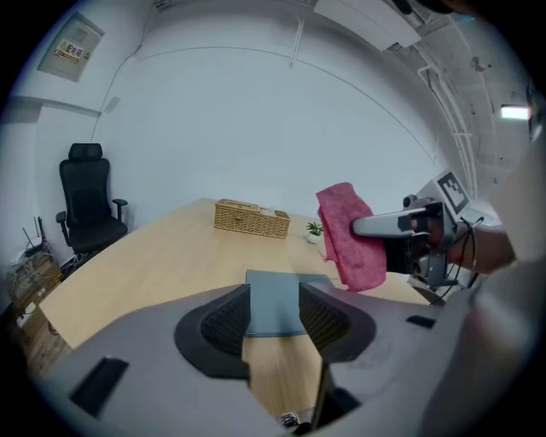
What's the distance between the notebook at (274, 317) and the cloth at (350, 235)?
0.178 meters

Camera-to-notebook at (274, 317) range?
0.184 meters

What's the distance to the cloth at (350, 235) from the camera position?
0.161 meters

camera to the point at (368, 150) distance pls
1.018 meters

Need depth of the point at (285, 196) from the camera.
1.065 meters

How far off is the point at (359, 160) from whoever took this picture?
1.039 meters

